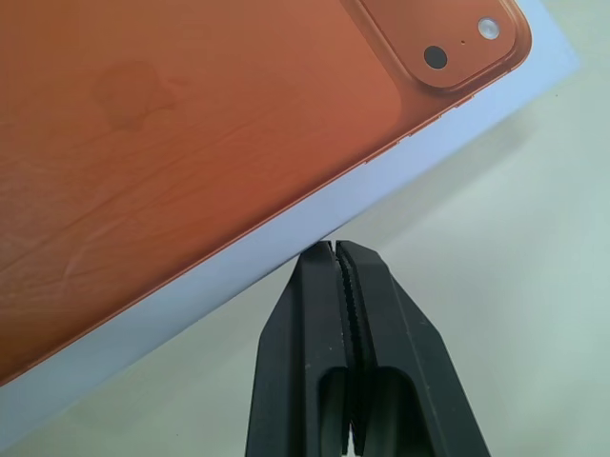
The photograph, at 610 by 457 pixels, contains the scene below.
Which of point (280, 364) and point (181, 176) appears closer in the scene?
point (280, 364)

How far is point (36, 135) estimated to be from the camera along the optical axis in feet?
0.288

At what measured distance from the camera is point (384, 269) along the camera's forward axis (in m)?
0.078

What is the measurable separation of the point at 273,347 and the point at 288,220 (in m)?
0.031

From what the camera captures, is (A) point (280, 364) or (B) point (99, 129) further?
(B) point (99, 129)

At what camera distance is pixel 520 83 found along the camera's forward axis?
0.102m

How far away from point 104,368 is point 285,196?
0.056 m

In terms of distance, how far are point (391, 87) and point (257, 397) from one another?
8.9 centimetres

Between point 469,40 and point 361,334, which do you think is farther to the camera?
point 469,40

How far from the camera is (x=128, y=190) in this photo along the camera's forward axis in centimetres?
9.0

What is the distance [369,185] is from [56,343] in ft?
0.265

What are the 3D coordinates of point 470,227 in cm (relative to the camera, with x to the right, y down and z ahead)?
(6.6, 0.0, 14.5)

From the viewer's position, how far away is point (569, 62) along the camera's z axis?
4.23 inches

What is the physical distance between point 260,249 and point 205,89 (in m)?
0.044

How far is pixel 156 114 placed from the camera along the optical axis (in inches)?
3.65

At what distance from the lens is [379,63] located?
4.22 inches

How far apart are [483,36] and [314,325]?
9.5cm

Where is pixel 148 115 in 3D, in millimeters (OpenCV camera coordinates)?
(-38, -28, 92)

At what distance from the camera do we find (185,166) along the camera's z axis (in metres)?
0.093

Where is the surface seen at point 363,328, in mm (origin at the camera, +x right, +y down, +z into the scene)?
(11, 18, 66)

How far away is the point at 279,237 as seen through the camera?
0.086 metres
